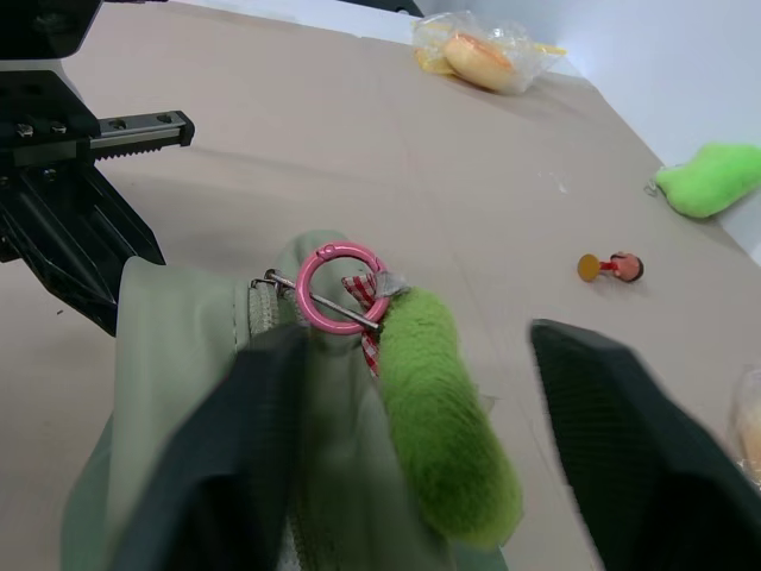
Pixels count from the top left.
If you traced a finger across the picture starting from its right side, would it hit the pink clip after the green plush keychain at pixel 722,173? Return JSON.
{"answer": "yes"}

From the camera's perspective, is 'to the right of the pink clip' a wrong description of where the green plush keychain at pixel 722,173 is? Return JSON.
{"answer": "no"}

Would a student be correct in claiming the camera is closer to the green plush keychain at pixel 722,173 than to the pink clip? Return JSON.
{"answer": "no"}

